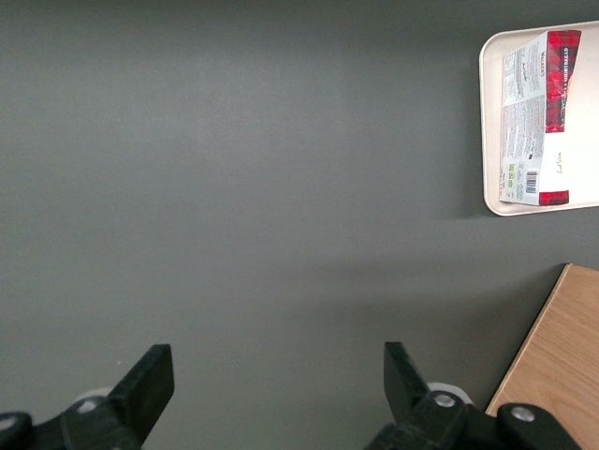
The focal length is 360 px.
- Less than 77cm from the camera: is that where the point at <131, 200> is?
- Yes.
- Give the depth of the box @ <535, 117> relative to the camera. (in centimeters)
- About 46.4cm.
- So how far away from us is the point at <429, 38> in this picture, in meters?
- About 0.522m.
